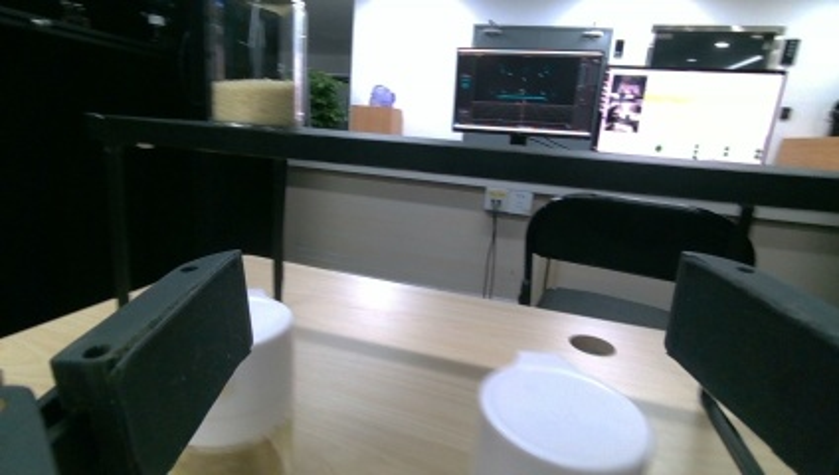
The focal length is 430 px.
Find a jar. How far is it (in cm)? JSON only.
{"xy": [258, 68], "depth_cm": 25.8}
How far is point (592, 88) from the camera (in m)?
1.744
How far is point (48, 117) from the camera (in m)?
1.155
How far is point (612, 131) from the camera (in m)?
1.693
